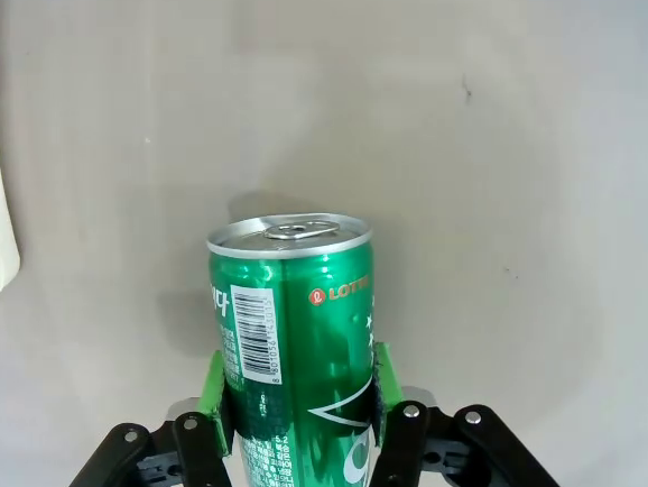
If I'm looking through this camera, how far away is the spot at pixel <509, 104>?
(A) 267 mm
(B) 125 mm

B

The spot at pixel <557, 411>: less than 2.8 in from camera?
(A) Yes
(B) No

B

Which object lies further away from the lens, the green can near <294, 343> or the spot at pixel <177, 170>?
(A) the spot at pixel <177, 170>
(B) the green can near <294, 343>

A

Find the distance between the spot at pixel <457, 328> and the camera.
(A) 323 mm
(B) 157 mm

B

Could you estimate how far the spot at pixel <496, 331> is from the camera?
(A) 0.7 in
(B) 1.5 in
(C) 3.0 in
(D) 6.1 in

D

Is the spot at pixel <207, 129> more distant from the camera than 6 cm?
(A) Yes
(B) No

A

